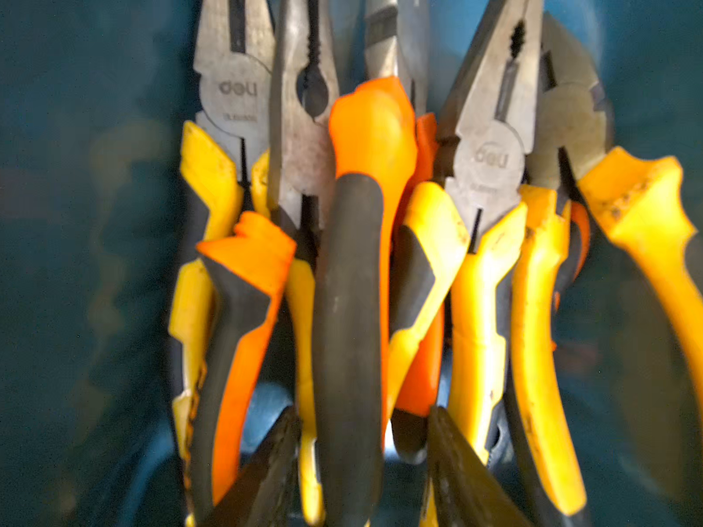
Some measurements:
The camera is separated from the dark teal plastic storage box @ column 48, row 274 by 5.4cm.
The spot at pixel column 448, row 305 sits 9.2cm from the camera.
From the heaped steel-jawed pliers @ column 487, row 155 to the dark teal plastic storage box @ column 48, row 274 it is 9.5cm.
